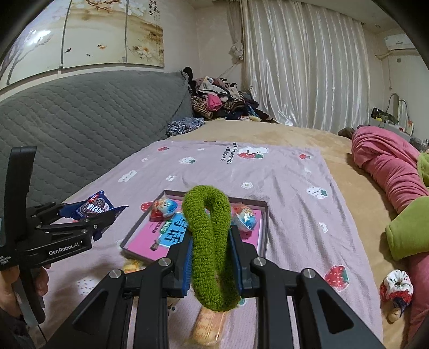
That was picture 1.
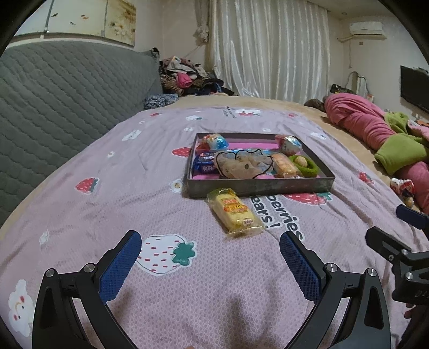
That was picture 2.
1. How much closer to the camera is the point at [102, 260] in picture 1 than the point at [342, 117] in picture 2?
15.1 inches
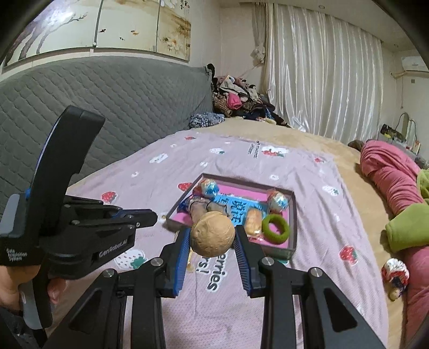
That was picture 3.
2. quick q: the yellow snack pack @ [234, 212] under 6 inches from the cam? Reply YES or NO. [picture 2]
NO
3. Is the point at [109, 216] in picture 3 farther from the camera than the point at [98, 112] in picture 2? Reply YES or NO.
NO
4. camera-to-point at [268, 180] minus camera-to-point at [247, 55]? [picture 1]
-50.0 inches
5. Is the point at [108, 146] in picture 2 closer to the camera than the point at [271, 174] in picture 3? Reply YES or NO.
YES
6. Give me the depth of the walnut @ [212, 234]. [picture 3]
4.0 inches
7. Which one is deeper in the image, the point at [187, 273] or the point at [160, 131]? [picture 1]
The point at [160, 131]
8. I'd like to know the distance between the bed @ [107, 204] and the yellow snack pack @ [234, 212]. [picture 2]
8.5 inches
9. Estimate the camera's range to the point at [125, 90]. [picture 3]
26.8 inches
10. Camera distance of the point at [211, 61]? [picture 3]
75.1 inches
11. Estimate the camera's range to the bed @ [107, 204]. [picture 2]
9.8 inches
